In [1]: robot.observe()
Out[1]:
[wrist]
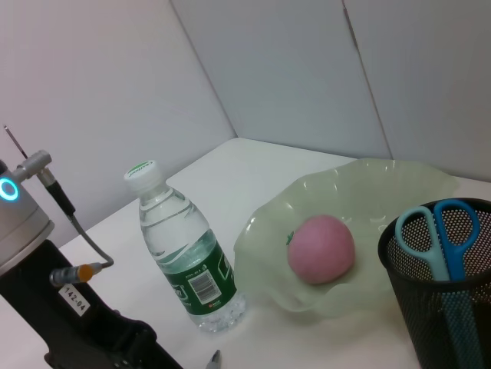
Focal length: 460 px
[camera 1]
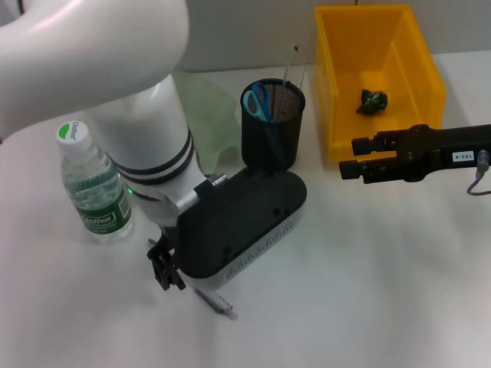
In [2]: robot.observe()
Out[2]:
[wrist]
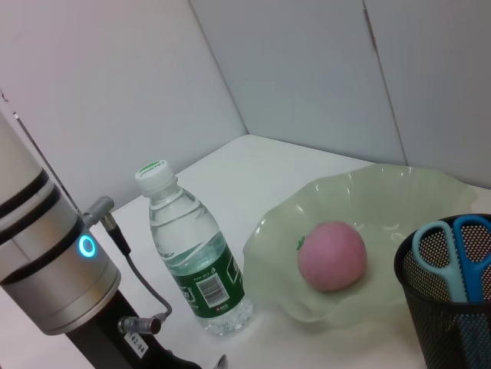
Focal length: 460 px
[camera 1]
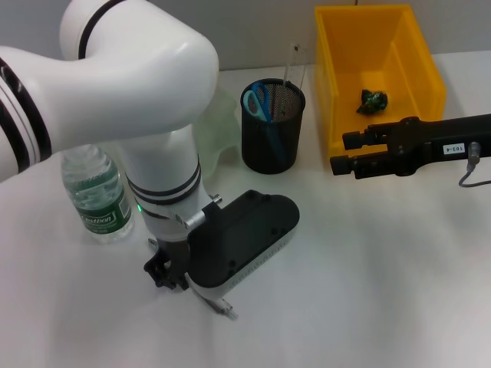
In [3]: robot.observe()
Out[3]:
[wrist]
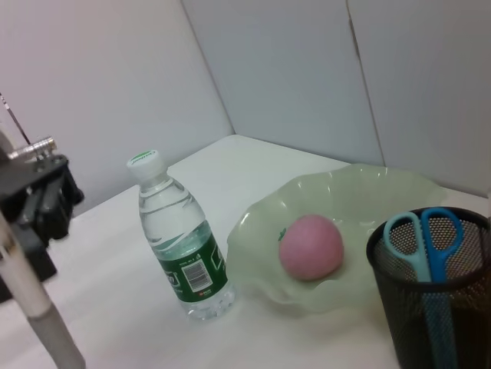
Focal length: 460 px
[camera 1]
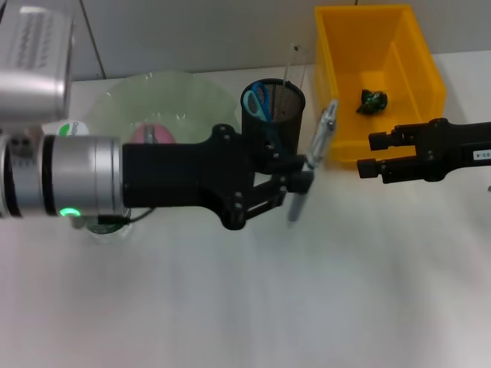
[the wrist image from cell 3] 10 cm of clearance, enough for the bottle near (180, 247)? Yes
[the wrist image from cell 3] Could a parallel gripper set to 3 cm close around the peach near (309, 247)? No
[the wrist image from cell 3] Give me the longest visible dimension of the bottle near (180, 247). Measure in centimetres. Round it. Probably 18 cm.
